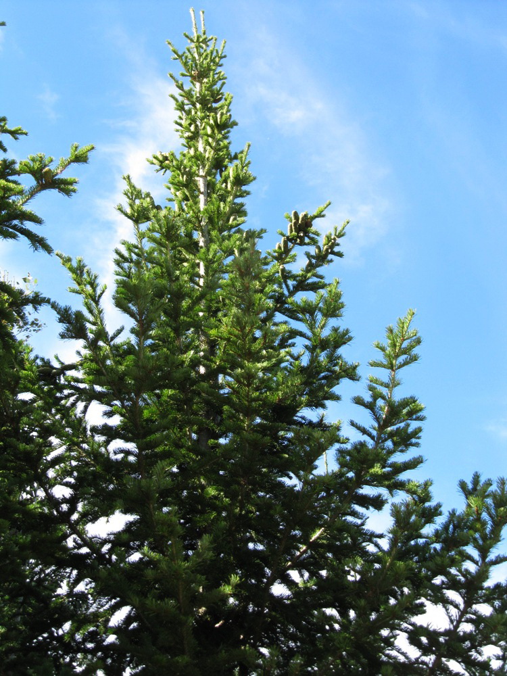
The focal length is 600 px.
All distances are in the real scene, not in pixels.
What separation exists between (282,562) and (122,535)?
204 centimetres

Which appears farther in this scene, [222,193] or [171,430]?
[222,193]

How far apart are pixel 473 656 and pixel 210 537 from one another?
9.71ft

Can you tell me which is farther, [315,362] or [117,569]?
[315,362]

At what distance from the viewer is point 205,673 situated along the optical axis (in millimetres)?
5273

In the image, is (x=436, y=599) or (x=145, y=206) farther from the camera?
(x=145, y=206)

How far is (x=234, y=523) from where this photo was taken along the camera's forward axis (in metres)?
6.78

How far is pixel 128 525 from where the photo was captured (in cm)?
669

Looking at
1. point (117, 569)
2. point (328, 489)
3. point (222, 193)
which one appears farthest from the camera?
point (222, 193)

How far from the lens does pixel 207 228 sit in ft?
34.5

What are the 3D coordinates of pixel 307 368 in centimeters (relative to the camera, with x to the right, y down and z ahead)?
(70, 40, 777)

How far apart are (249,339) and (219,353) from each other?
1.09m

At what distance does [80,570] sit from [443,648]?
3735 millimetres

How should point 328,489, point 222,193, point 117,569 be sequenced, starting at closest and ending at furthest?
point 117,569, point 328,489, point 222,193

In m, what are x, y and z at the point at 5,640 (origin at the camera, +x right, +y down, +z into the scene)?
(-2.55, 3.10, 6.14)

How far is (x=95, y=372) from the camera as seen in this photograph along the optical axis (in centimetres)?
662

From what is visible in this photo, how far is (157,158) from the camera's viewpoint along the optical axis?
42.5ft

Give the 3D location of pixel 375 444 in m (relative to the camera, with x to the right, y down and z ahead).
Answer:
(1.40, 1.22, 6.86)

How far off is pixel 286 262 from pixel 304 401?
3115mm

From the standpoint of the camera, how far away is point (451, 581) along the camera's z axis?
6.03 m

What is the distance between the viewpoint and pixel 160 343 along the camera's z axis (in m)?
7.37

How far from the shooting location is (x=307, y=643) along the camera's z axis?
641cm

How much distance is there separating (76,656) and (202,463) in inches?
95.3
